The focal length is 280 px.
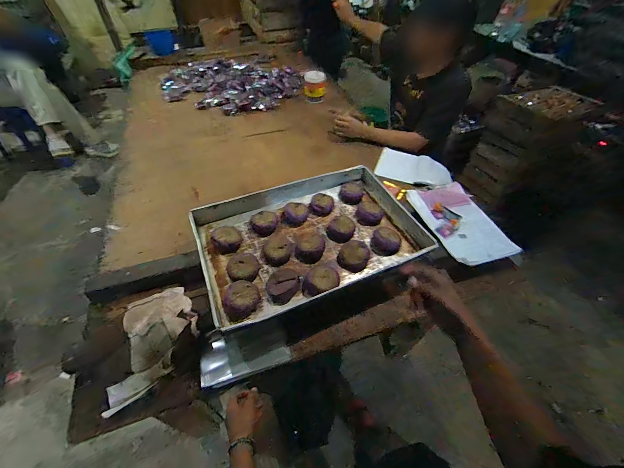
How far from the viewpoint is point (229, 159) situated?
1.132 m

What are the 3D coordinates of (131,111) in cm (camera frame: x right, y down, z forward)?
(-92.4, -62.6, 142.6)

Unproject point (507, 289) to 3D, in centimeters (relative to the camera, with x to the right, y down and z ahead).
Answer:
(58.2, 16.4, 83.2)

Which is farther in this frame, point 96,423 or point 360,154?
point 360,154

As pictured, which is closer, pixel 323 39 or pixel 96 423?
pixel 96 423

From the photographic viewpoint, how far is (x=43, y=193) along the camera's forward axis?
1.829 metres

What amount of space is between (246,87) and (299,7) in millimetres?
866

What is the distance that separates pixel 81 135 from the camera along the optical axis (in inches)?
75.34

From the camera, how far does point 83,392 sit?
577 millimetres

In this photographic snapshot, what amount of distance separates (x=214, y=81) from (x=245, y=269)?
1310 millimetres

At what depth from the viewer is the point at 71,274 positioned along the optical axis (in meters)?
1.605

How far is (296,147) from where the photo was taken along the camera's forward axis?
1.115 meters

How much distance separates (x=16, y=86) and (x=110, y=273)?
1.739 metres

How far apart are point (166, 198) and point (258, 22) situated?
5.318ft

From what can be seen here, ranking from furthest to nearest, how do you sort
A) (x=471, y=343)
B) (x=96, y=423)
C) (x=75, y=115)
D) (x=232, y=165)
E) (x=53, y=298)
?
(x=75, y=115)
(x=53, y=298)
(x=232, y=165)
(x=96, y=423)
(x=471, y=343)

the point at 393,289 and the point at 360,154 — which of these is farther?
the point at 360,154

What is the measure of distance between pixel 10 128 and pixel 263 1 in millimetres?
1973

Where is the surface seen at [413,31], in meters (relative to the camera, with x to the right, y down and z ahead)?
(0.490, -0.976, 1.349)

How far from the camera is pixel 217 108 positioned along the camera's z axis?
144.5 cm

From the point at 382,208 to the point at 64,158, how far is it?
215.1 cm

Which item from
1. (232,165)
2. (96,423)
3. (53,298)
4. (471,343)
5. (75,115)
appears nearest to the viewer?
(471,343)

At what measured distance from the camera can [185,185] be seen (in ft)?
3.455

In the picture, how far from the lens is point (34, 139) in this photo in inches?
81.26
